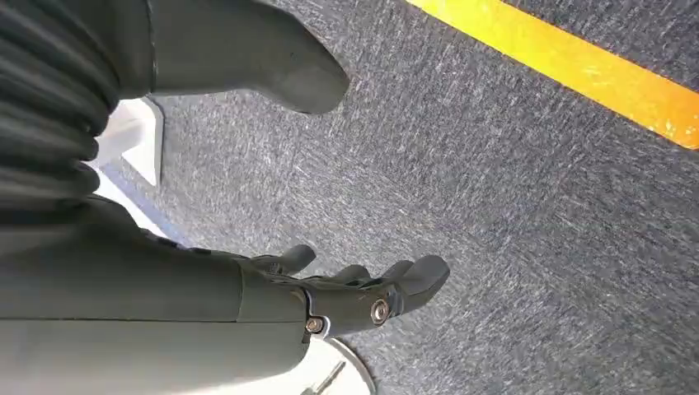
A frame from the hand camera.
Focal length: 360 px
- Compare the depth of the surface at (588,54) and the surface at (639,365). Which is farther?
- the surface at (639,365)
- I need to know which of the surface at (499,85) and the surface at (537,289) is farther from the camera.
- the surface at (537,289)
- What's the z-distance of the surface at (417,189) from the camera, in centimetres? No need to be exact. Spell it out.
- seventy-two centimetres
- What distance is the surface at (467,80) from the camera at, in centimetres? No need to be exact. Spell it out.
- fifty-eight centimetres
- What's the depth to the surface at (485,239), in centimetres? No need to be exact. Spell it out.
- sixty-eight centimetres
